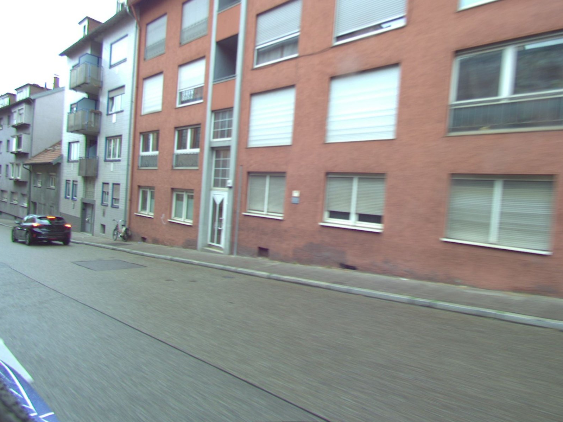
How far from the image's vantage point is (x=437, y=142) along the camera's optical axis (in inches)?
313

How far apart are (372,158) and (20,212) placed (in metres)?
40.0

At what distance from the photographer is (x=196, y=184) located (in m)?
14.8

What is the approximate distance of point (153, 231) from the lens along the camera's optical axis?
1733 centimetres

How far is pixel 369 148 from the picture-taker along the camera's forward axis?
30.1 ft

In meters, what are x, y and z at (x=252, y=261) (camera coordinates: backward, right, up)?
(-11.43, -0.92, -1.59)

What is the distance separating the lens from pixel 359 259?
9.33 m

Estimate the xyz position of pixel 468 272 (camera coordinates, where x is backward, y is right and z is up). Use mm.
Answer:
(-7466, 4057, -1306)

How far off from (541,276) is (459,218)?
1893 mm

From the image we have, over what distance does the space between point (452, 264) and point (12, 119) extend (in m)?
47.4

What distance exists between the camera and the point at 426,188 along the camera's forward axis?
26.6 ft

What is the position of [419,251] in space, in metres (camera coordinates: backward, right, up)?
(-8.20, 3.28, -0.94)

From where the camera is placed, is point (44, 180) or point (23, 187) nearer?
point (44, 180)

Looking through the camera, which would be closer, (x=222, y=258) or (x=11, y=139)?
(x=222, y=258)

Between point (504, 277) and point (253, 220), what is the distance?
306 inches

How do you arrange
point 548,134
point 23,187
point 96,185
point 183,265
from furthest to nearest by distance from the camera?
point 23,187
point 96,185
point 183,265
point 548,134

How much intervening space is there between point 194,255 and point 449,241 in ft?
30.0

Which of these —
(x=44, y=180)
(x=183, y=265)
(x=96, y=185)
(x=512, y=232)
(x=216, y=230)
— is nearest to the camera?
(x=512, y=232)

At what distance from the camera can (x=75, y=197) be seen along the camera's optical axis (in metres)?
26.3

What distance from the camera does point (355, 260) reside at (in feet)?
30.8

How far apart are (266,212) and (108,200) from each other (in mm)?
13496

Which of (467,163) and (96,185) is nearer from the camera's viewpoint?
(467,163)

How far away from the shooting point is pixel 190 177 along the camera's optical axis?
15.2 m
